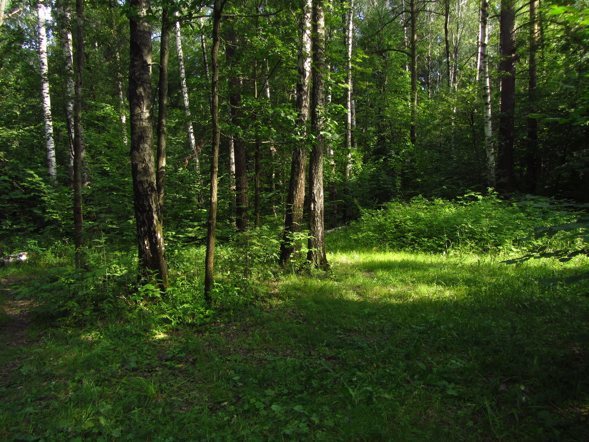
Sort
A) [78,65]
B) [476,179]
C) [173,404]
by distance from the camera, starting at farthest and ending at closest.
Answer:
1. [476,179]
2. [78,65]
3. [173,404]

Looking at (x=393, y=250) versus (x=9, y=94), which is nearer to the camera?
(x=393, y=250)

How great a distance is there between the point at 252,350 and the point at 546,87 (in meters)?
13.6

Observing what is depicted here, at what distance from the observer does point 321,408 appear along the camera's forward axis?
2.93m

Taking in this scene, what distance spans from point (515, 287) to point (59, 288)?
7513mm

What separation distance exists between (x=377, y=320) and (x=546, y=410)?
224 centimetres

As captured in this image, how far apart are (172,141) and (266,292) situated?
11.2 meters

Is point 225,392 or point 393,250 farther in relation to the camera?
point 393,250

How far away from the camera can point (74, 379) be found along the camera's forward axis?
3.52 m

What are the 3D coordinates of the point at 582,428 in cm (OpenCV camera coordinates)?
(213, 153, 238)

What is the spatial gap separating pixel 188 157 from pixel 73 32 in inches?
244

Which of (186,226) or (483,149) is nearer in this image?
(186,226)

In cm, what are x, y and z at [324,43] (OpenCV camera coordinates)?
(67, -394, 714)

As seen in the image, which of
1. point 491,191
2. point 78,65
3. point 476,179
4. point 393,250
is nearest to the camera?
point 78,65

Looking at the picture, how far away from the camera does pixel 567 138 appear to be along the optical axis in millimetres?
11516

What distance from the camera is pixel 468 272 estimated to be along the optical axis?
6.54 metres

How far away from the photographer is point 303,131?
6.25 metres

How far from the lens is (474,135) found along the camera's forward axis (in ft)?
50.7

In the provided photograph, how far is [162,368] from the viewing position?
12.4 feet

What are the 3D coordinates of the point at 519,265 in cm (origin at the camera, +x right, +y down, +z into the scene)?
(447, 89, 639)

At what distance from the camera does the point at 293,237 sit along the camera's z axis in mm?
6945

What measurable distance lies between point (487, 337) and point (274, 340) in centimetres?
261

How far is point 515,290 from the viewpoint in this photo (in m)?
5.14
